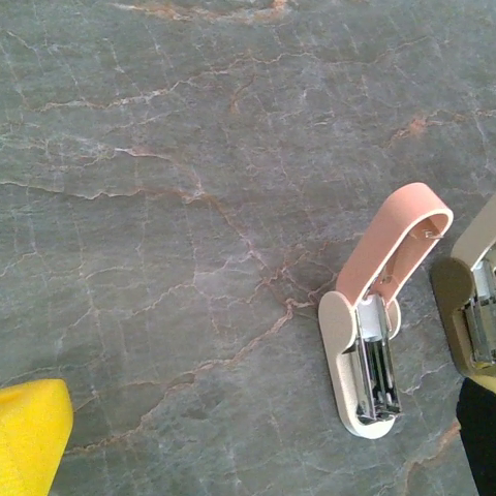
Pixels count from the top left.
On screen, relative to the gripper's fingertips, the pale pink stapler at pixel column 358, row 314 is higher.
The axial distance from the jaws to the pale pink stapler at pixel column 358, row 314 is 8 cm.
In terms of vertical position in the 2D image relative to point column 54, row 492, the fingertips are further up.
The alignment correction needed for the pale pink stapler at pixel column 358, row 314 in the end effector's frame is 4 cm right and 3 cm down.
